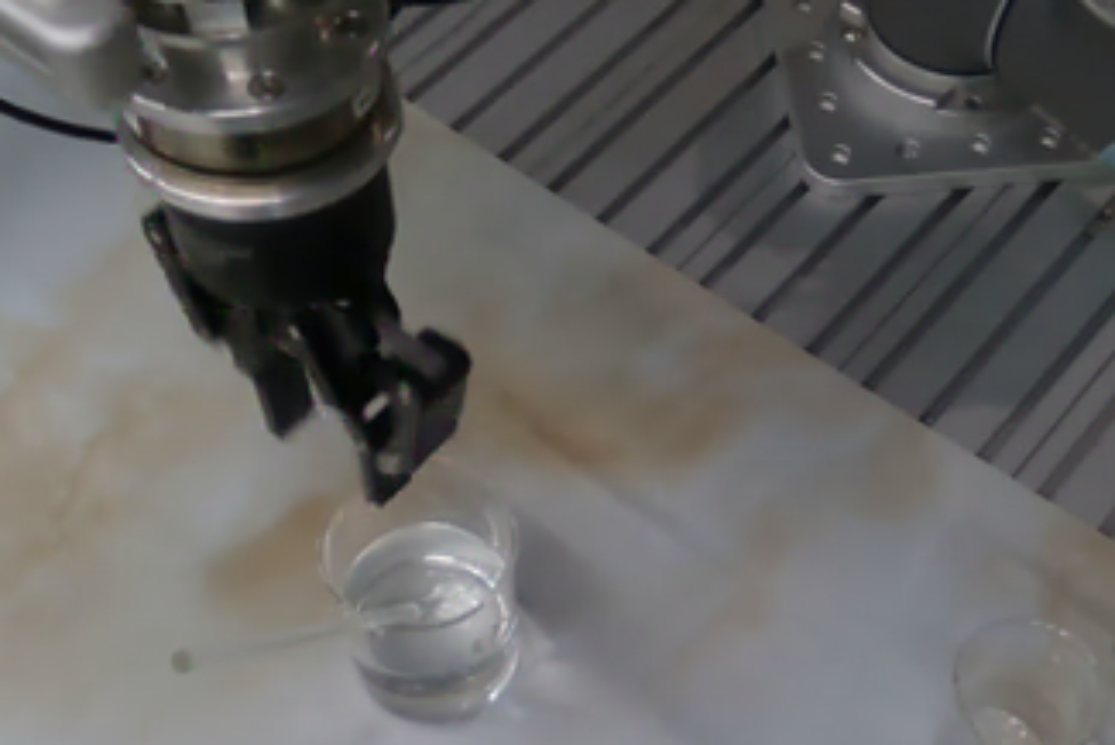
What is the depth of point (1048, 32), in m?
0.893
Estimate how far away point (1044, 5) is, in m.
0.892
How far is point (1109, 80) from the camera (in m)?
0.869
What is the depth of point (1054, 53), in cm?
89.4
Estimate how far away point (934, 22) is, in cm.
96.0
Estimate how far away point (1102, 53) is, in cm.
85.7
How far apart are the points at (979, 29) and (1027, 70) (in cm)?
3.9
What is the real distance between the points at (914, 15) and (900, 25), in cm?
1.6
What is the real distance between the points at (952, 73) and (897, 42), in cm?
4.0
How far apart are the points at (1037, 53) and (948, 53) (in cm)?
8.6
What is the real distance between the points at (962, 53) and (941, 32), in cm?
2.0
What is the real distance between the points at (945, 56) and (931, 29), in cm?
2.2
